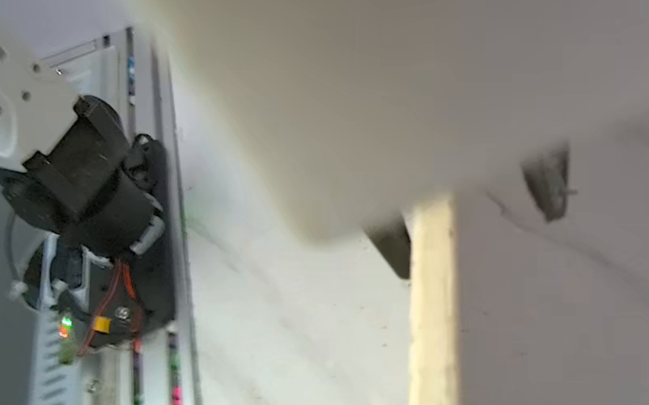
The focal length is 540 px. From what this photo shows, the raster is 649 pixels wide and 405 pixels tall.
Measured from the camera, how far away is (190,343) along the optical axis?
46.4 cm

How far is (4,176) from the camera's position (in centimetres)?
43.1

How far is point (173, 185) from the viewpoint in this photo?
56.3 cm

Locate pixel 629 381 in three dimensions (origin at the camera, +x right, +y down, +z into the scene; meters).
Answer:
(0.205, 0.112, 0.332)

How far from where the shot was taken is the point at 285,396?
410mm

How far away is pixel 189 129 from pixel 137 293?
182mm

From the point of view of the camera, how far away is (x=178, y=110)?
631 millimetres

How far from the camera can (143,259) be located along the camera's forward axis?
1.691ft

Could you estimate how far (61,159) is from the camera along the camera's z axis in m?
0.430

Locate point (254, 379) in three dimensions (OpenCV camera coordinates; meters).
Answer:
(-0.048, 0.124, 0.425)

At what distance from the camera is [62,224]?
0.467 meters

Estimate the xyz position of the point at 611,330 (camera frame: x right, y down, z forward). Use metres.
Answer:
(0.203, 0.084, 0.352)

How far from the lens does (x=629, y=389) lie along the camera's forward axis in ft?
1.079

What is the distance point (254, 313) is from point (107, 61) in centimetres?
41.0
